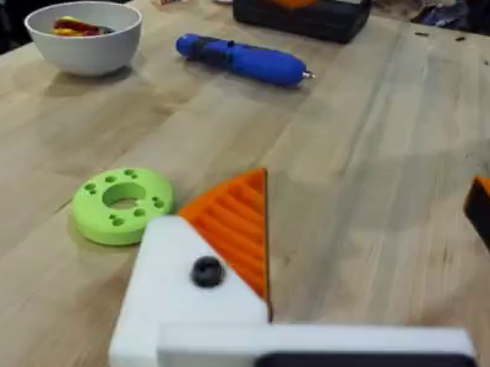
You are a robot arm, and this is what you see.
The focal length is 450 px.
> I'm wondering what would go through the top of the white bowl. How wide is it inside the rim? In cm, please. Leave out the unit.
14
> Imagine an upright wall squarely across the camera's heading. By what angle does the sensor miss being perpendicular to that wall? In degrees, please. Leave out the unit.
52
